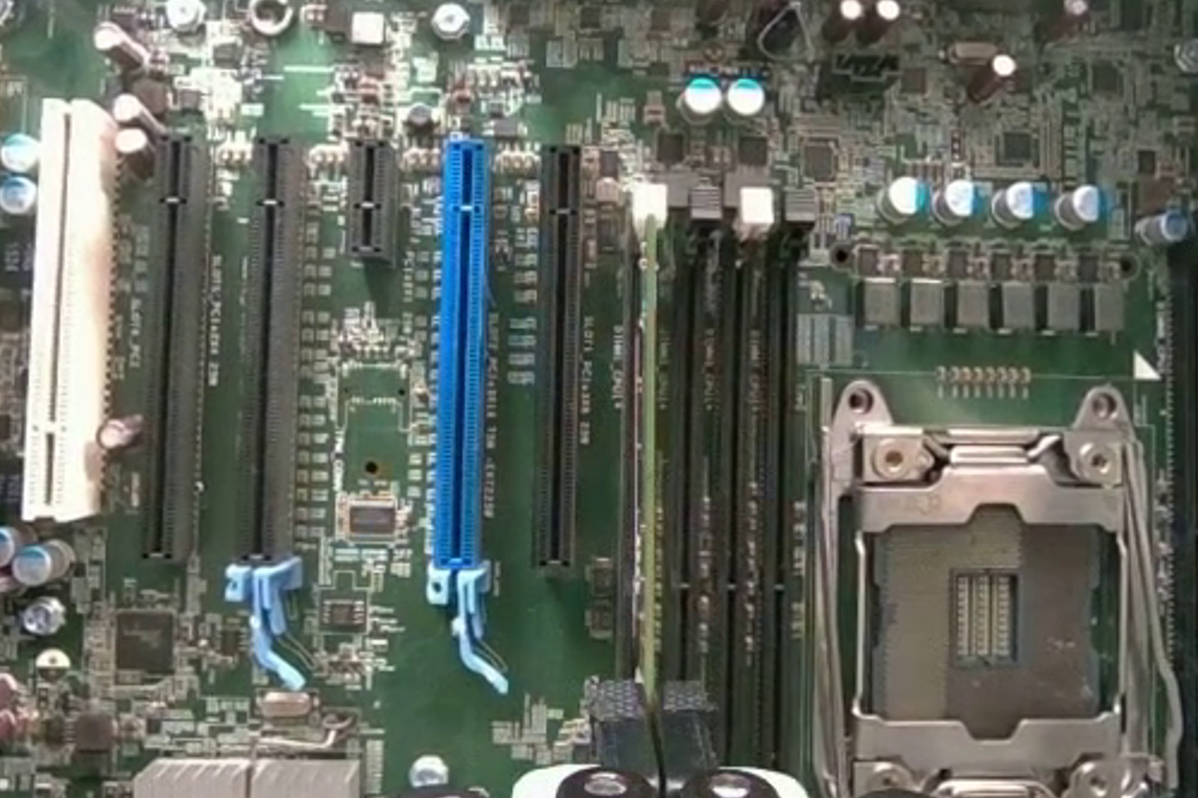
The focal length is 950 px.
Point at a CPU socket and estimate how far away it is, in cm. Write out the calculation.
Pixel: (1005, 624)
Edge pixels: (854, 617), (1156, 617)
Span in pixels = 1156 - 854 = 302 px
Actual span ~ 6.8 cm
Distance from the camera = focal length * actual span / span in pixels = 950 * 6.8 / 302 = 21.4 cm
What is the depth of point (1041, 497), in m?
0.20
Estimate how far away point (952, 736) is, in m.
0.20
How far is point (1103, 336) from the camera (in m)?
0.21
